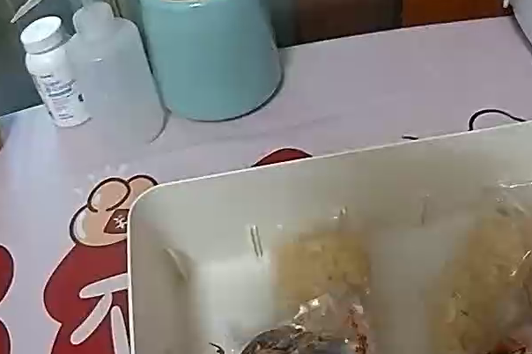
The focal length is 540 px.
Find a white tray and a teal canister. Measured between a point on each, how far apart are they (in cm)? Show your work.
White tray: at (199, 269), depth ≈ 37.2 cm
Teal canister: at (209, 34), depth ≈ 39.5 cm
Difference in the image plane ≈ 17.5 cm
Depth difference = 39.5 - 37.2 = 2.3 cm
Straight-line distance = √(difference in the image plane² + depth difference²) = √(17.5² + 2.3²) = 17.7 cm
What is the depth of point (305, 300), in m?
0.327
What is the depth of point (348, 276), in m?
0.329
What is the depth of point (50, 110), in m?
0.473
